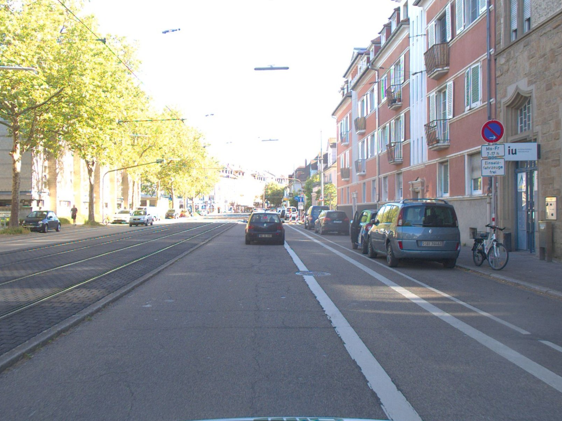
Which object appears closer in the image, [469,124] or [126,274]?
[126,274]

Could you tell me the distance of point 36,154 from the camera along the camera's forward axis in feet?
168

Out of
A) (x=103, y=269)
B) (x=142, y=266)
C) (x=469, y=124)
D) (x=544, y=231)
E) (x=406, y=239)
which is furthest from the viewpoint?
(x=469, y=124)

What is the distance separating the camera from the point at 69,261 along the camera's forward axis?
48.9 ft

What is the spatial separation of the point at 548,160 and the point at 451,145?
8.19 metres

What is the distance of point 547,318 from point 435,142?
17.6 m

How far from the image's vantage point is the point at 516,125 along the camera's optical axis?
18844 mm

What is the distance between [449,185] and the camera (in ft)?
80.3

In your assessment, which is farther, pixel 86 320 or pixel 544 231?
pixel 544 231

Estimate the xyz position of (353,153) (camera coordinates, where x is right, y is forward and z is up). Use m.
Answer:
(6.30, 49.53, 4.75)

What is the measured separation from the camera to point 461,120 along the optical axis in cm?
2297

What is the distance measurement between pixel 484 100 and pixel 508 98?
2.06 m

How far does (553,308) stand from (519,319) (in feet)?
4.20

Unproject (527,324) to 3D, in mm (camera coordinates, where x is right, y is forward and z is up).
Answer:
(3442, 7999, -1518)

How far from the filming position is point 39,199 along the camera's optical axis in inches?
2046

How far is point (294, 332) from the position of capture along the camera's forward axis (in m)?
7.12

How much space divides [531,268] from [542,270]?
446 millimetres

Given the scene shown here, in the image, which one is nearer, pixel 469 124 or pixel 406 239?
pixel 406 239

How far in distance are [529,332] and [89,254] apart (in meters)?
13.6

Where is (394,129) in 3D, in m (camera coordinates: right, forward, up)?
(6.81, 34.15, 4.62)

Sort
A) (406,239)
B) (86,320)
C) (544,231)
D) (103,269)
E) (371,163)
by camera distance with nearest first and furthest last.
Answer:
(86,320)
(103,269)
(406,239)
(544,231)
(371,163)

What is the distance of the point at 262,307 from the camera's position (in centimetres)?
882

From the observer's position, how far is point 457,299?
10113 mm
